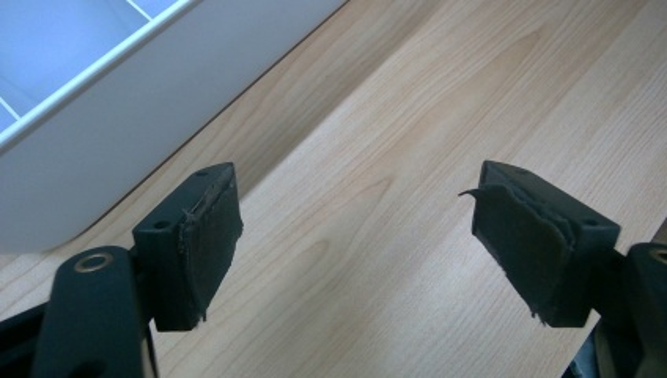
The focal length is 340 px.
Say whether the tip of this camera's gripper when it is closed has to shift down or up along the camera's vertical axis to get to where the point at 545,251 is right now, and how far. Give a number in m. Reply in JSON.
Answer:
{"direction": "down", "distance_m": 0.018}

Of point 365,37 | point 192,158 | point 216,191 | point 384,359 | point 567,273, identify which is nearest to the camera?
point 567,273

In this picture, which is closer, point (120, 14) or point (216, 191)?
point (216, 191)

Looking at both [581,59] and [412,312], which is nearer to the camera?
[412,312]

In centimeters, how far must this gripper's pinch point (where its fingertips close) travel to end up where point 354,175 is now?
7.9

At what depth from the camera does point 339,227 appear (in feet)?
0.584

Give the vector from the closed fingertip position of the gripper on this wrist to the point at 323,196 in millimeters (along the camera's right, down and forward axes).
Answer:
(-10, 8, 74)

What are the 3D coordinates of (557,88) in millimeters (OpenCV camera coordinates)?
(137, -61, 207)

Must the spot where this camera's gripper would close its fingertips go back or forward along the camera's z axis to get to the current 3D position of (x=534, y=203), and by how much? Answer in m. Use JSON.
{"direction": "back", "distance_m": 0.028}

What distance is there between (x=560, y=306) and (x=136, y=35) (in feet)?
0.465

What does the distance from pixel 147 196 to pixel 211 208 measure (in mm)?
115

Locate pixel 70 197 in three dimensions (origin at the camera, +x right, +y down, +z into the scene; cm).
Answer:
(-11.0, 0.3, 14.1)

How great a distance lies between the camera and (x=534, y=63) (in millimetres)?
212

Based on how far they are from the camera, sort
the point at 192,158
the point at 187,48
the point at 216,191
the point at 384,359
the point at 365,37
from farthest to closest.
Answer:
1. the point at 365,37
2. the point at 192,158
3. the point at 384,359
4. the point at 187,48
5. the point at 216,191

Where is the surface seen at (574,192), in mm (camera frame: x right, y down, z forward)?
(134, 2, 189)

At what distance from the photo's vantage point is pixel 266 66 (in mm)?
193

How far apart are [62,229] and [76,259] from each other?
0.108m

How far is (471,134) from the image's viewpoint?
7.72 inches

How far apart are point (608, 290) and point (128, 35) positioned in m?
0.240

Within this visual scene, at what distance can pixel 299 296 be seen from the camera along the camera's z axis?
0.167 meters

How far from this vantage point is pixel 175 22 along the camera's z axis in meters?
0.118

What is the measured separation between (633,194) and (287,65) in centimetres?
21.1

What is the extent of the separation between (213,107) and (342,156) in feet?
0.240

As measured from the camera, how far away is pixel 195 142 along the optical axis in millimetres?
187

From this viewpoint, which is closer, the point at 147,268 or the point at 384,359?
the point at 147,268

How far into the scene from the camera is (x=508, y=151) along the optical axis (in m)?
0.194

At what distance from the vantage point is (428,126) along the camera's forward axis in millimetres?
196
